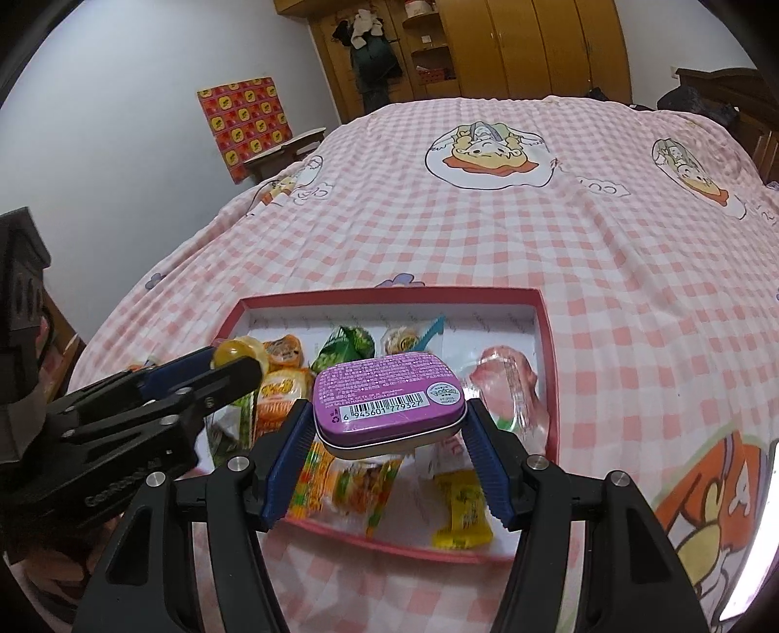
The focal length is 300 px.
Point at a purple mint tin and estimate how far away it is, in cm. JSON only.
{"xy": [389, 389], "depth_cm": 11.1}
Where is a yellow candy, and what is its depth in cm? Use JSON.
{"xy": [460, 507], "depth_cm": 12.9}
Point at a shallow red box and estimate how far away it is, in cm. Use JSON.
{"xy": [545, 341], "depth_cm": 17.4}
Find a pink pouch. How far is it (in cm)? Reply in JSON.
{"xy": [511, 384], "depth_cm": 15.3}
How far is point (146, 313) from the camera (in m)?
0.393
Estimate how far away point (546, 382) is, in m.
0.160
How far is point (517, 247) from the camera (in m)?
0.294
